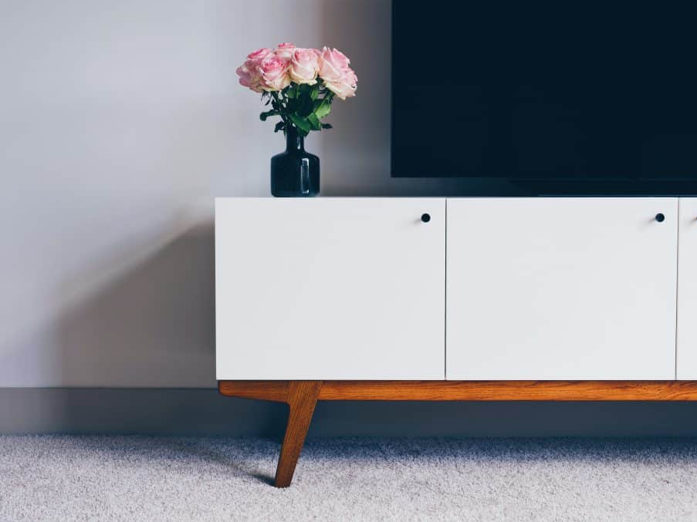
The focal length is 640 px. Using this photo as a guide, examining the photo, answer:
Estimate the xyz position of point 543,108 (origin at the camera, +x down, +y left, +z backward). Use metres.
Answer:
(-0.31, -0.39, -1.31)

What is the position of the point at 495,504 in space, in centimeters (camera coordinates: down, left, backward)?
(42, -26, -112)

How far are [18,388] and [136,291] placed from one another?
0.35 meters

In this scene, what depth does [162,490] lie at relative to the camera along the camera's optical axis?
1169 mm

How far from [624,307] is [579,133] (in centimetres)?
37

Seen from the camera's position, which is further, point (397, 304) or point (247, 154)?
point (247, 154)

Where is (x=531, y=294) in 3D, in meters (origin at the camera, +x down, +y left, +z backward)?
(0.06, -0.33, -1.16)

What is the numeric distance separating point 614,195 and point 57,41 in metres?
1.26

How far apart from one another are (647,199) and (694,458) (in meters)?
0.59

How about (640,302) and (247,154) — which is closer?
(640,302)

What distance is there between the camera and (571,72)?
4.27 feet

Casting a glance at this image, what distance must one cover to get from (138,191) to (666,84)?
1.15 meters

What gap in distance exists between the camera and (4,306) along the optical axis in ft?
4.86

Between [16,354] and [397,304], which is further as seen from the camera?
[16,354]

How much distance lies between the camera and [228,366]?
1.16 m

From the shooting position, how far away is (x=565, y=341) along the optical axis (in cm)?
116

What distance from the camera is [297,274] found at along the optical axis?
1150 millimetres

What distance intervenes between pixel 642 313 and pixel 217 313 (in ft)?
2.50

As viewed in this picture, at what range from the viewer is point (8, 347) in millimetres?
1485

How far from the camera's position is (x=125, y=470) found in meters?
1.26

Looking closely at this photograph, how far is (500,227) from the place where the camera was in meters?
1.15
